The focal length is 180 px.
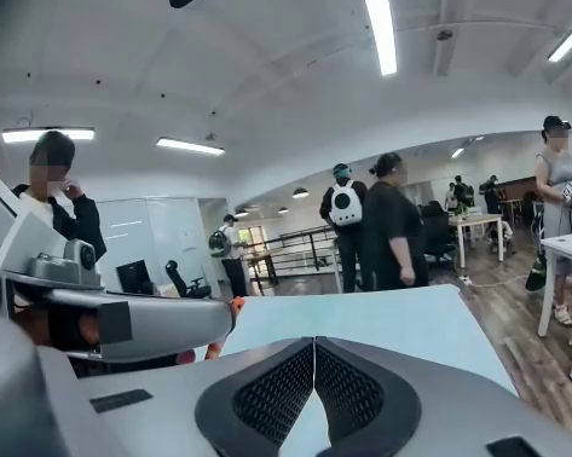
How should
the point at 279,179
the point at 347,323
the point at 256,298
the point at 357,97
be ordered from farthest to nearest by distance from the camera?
the point at 279,179
the point at 357,97
the point at 256,298
the point at 347,323

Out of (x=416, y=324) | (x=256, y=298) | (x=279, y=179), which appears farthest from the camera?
(x=279, y=179)

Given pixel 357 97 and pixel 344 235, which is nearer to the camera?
pixel 344 235

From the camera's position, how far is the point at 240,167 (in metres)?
4.354

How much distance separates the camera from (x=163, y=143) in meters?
2.305

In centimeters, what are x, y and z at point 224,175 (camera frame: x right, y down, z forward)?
(-154.1, -130.4, 450.4)

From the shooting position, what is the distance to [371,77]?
2516 mm

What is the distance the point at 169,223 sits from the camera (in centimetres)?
323.9

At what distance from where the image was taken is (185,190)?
3614 millimetres

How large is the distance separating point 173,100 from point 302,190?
3.581 meters

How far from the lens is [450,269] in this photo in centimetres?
195.6

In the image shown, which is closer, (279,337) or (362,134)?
(279,337)

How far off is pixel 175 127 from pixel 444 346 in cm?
428.7

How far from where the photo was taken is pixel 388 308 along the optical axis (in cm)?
55.2

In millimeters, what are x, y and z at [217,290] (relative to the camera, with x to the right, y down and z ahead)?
(-1463, 1263, 3652)

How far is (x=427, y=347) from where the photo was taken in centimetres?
31.1

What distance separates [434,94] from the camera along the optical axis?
214.2 centimetres

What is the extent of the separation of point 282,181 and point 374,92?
2461 millimetres

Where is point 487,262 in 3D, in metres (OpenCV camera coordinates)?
(2.962, 0.453, 1.680)

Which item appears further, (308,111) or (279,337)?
(308,111)

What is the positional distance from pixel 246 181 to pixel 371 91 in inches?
127.15

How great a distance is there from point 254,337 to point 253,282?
386.1cm

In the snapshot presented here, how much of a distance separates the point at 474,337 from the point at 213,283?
4013 millimetres
